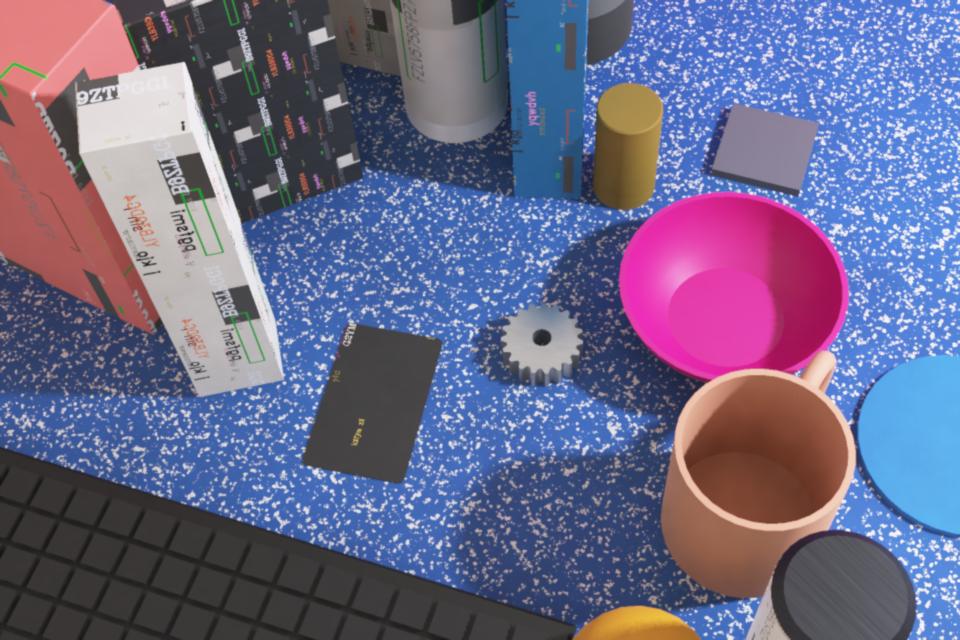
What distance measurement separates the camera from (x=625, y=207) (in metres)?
0.738

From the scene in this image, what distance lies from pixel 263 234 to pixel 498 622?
269 millimetres

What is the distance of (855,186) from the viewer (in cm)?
74.2

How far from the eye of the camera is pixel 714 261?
0.713 m

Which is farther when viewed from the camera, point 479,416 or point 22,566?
point 479,416

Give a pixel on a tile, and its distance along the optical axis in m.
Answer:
(765, 149), 0.750 m

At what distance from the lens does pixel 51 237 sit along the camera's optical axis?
670 mm

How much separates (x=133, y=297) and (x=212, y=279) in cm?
9.4

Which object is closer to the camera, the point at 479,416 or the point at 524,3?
the point at 524,3

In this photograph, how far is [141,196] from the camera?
544 millimetres

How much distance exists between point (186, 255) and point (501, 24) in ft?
0.773

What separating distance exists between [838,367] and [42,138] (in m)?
0.407

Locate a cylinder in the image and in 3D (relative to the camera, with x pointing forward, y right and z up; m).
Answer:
(626, 145), at (0.691, 0.077, 0.092)

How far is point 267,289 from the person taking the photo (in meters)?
0.725

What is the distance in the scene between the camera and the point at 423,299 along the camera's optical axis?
2.350 feet

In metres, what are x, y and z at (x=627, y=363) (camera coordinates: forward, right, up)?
(0.690, 0.078, -0.023)

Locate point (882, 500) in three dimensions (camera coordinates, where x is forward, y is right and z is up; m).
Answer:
(0.644, 0.198, -0.089)

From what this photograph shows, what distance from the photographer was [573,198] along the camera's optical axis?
2.446 ft

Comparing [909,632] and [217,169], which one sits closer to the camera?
[909,632]
